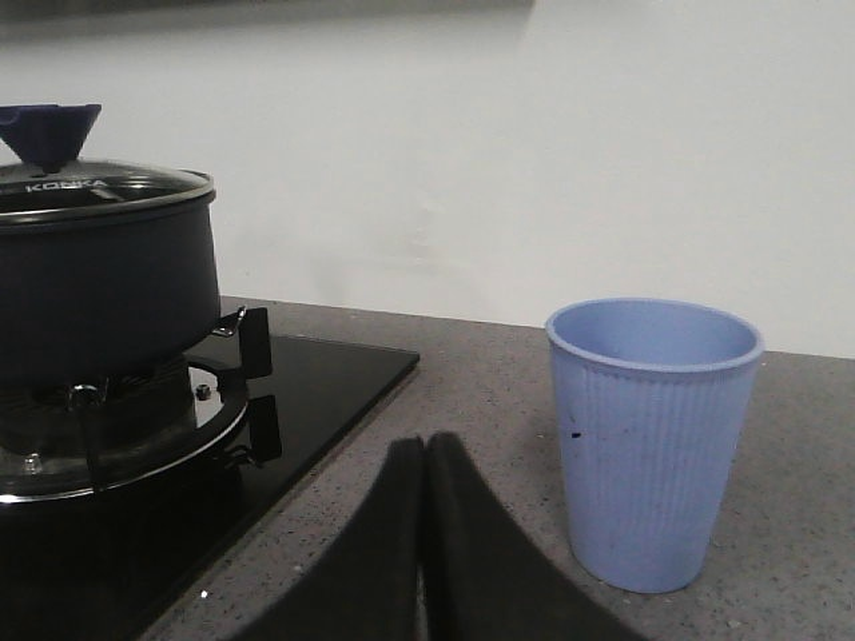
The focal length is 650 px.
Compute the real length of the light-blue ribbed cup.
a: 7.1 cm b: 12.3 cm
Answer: b
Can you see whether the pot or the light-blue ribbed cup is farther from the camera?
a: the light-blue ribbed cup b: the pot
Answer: b
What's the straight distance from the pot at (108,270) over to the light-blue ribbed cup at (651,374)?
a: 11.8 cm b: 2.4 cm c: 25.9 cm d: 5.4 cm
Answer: c
